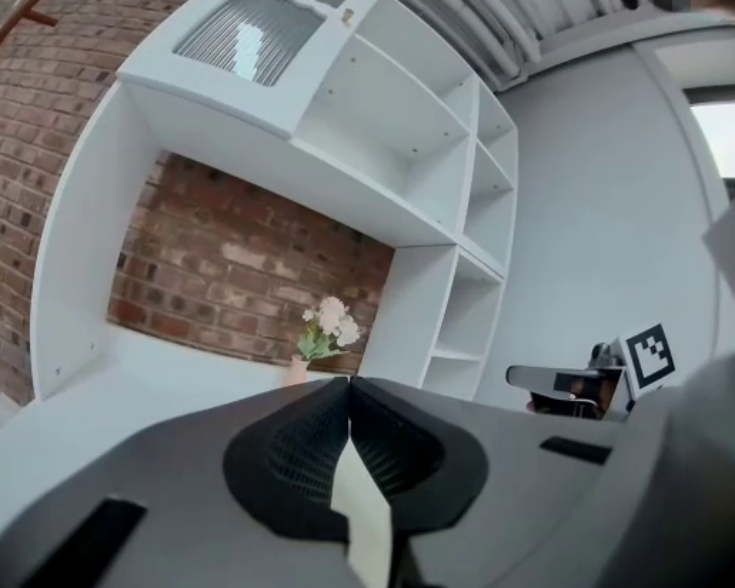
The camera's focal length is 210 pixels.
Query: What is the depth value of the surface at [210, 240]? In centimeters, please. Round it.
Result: 46cm
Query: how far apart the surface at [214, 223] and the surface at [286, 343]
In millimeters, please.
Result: 392mm
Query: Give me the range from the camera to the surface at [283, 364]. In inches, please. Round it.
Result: 24in
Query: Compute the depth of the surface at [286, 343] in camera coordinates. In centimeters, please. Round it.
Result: 61cm
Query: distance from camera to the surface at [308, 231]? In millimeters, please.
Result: 596mm
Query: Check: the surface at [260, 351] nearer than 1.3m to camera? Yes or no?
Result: yes
